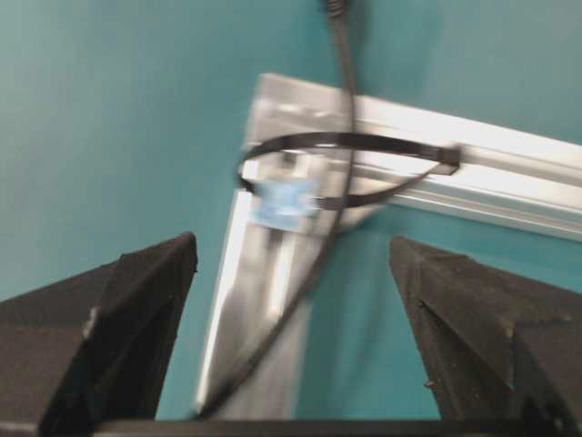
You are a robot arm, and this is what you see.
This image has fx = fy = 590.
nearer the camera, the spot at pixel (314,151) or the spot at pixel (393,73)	the spot at pixel (314,151)
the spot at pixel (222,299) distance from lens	19 cm
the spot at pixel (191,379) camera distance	20 cm
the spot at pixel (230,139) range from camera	23 cm
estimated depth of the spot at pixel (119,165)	22 cm
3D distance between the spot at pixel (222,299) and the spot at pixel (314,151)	6 cm
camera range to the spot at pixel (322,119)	21 cm
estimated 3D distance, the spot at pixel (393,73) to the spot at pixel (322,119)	6 cm
